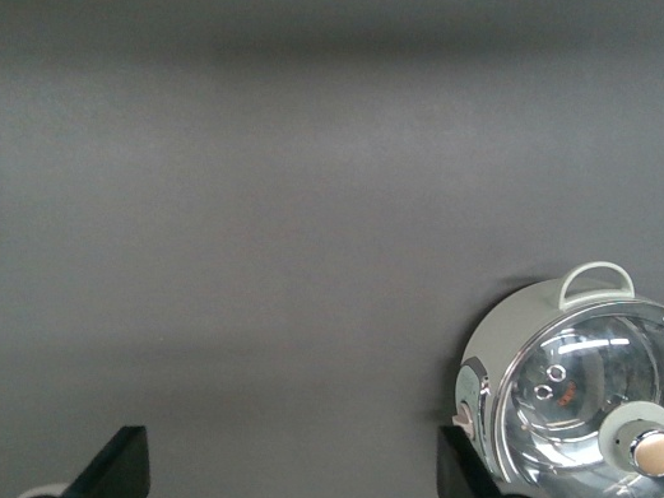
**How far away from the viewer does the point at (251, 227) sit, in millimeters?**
roughly 582mm

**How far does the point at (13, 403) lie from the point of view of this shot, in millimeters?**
roughly 600mm

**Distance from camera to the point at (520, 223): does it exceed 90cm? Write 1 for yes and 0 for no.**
0

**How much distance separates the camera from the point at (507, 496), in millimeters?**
roughly 123mm

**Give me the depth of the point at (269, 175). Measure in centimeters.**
roughly 58cm

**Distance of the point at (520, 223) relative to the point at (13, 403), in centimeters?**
roughly 66cm

